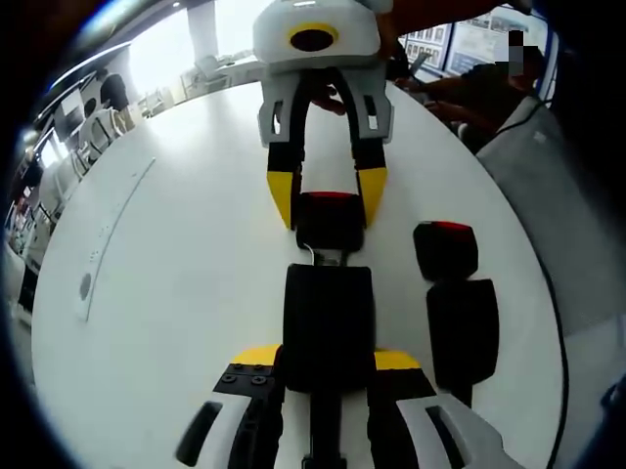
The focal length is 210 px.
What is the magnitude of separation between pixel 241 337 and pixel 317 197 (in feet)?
0.385

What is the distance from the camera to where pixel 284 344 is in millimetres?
94

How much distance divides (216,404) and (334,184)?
0.194 metres

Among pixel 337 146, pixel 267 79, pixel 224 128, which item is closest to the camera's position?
pixel 267 79

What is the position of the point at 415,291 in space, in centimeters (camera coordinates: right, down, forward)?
(6.9, 3.1, 14.1)

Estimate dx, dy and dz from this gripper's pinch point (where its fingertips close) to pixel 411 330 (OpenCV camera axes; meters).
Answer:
(0.058, -0.002, 0.011)

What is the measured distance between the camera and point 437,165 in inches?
8.78

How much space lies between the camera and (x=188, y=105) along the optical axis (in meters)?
0.412

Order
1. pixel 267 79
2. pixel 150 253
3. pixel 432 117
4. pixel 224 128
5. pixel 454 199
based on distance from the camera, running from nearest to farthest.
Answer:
pixel 267 79
pixel 150 253
pixel 454 199
pixel 224 128
pixel 432 117

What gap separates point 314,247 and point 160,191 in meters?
0.224

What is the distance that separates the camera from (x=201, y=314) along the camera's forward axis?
0.429 ft

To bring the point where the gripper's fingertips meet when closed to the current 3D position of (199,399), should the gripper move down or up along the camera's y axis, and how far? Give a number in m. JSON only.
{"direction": "down", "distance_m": 0.047}

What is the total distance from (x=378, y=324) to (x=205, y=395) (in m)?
0.132

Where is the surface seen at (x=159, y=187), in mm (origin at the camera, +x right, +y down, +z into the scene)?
(-219, -85, 207)

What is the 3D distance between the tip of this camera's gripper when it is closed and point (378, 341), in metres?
0.034

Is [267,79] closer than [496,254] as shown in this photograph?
Yes

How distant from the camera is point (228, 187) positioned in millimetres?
197

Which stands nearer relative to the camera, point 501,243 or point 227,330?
point 227,330

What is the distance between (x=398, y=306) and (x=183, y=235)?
196 millimetres

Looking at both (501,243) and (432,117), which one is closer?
(501,243)

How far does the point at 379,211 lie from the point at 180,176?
0.815 ft

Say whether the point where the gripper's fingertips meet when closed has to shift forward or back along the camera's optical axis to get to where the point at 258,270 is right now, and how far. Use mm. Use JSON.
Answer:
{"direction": "forward", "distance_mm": 35}

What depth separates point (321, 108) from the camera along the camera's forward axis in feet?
0.989

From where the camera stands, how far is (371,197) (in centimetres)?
14.8

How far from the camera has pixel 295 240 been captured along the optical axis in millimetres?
163

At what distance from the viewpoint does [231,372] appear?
2.82 inches

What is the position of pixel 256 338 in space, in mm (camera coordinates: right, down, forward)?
(-44, 59, 125)
